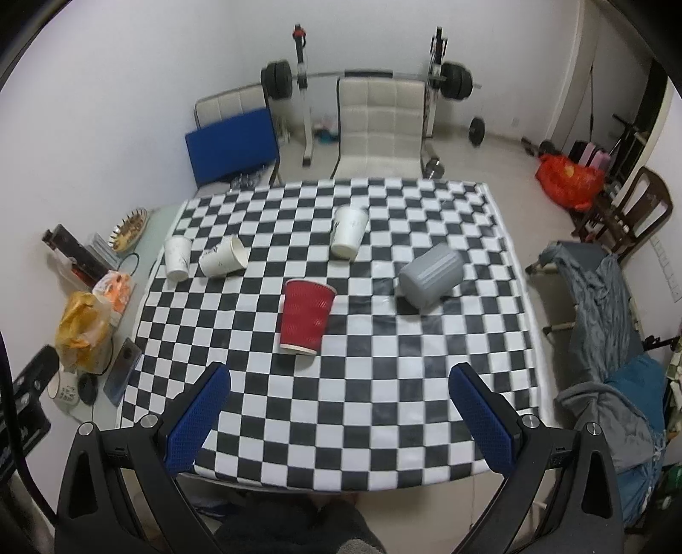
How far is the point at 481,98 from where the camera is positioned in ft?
5.73

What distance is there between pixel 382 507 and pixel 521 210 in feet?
6.92

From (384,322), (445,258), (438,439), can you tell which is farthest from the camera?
(384,322)

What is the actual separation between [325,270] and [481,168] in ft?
6.83

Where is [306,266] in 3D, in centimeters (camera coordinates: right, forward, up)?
(-6.8, 54.9, 4.7)

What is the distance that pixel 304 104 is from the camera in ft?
5.73

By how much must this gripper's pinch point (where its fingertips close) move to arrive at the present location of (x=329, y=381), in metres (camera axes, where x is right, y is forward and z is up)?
(-0.018, 0.305, -0.123)

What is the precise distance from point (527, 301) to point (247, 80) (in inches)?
94.73

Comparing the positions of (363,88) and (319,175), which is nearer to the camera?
(363,88)

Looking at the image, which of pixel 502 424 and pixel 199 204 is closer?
pixel 502 424

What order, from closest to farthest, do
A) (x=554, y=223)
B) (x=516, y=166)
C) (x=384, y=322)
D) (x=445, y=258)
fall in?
(x=445, y=258)
(x=384, y=322)
(x=554, y=223)
(x=516, y=166)

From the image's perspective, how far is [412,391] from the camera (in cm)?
41.6

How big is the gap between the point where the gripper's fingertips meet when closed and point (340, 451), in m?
0.34

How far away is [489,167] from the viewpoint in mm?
1873

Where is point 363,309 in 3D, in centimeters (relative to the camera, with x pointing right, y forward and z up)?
(4.5, 49.6, -3.9)

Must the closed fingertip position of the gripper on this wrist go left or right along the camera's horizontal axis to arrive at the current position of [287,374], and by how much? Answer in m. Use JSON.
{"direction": "left", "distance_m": 0.093}

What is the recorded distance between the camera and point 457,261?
17.41 inches

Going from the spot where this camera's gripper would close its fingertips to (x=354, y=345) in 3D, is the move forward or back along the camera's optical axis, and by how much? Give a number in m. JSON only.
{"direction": "forward", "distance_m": 0.334}

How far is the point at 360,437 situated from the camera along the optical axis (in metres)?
0.39

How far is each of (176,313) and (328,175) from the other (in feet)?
5.36

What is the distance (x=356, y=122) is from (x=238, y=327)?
43.18 inches

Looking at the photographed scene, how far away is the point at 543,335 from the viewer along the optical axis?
3.761ft

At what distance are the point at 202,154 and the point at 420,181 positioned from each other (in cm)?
111.2

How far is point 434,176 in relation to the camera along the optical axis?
1.67 meters

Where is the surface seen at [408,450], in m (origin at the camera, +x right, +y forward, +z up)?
(0.114, 0.368, -0.267)

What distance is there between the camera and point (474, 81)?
1.59 meters

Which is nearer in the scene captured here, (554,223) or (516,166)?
(554,223)
